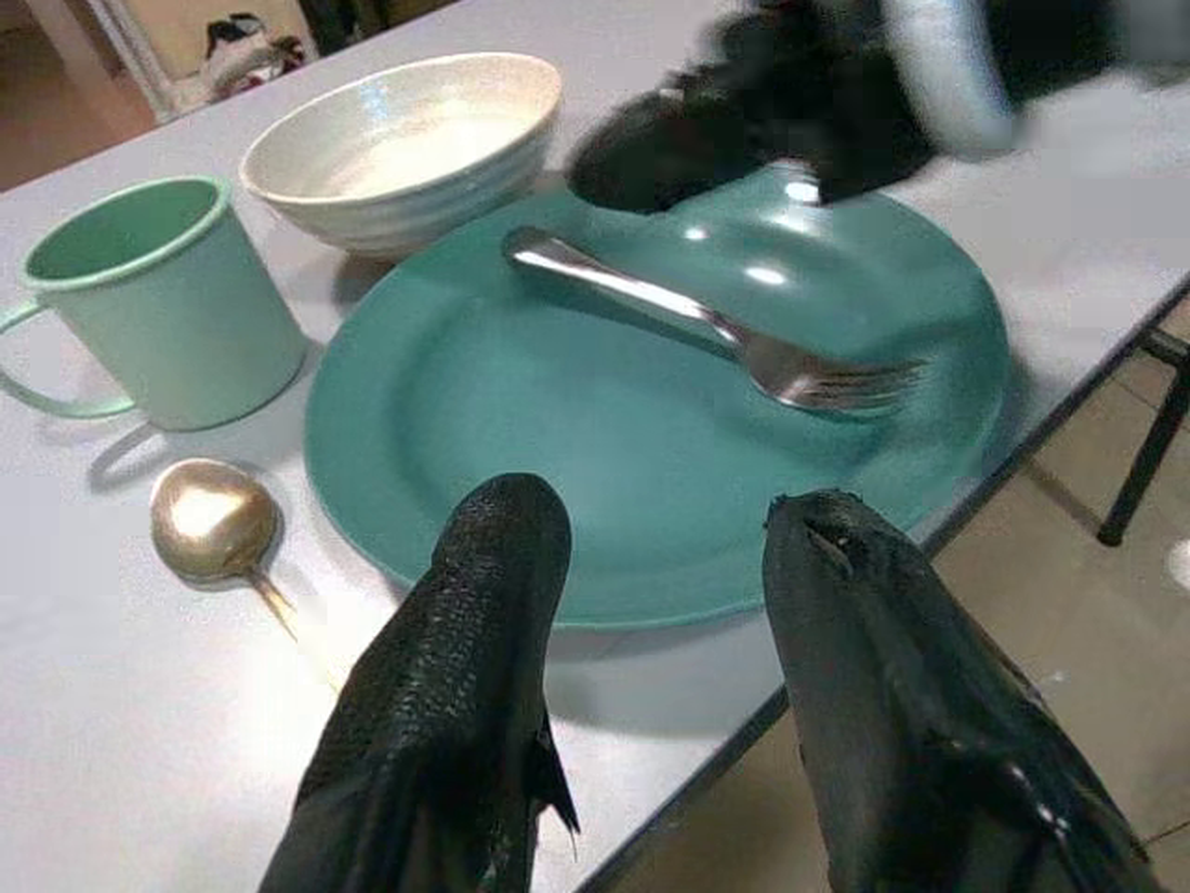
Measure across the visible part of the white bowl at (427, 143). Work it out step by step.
Real size ≈ 14.3 cm
Edge pixels: (283, 215), (558, 78)
Size in pixels = sqrt((558 - 283)^2 + (215 - 78)^2) = 307 px
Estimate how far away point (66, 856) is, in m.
0.20
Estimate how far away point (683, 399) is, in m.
0.27
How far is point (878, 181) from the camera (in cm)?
18.5
